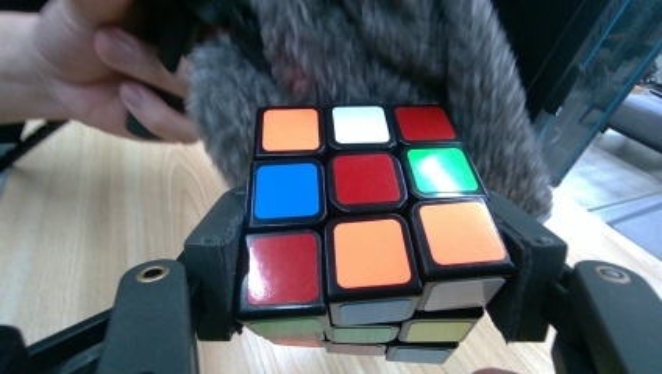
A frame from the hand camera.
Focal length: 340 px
> please estimate depth for the scrambled puzzle cube near <367, 200>
Report lengths in cm. Answer in JSON.
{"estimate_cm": 8.0}
> Which is closest to the camera between the spot at <86, 89> and the spot at <455, 63>? Answer in JSON.
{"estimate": "spot at <455, 63>"}
> How far from the camera would you say the spot at <147, 58> is in cm? Answer in JSON.
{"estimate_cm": 15.9}
> depth of the spot at <27, 318>
Report lengths in cm. Answer in JSON.
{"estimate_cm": 18.9}
> How far is it from the scrambled puzzle cube near <367, 200> over to the spot at <27, 318> in cm? Answer in JSON.
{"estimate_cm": 22.1}
> What's the distance from my viewpoint to the spot at <533, 83> in cm? Answer in JSON.
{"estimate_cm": 123.4}
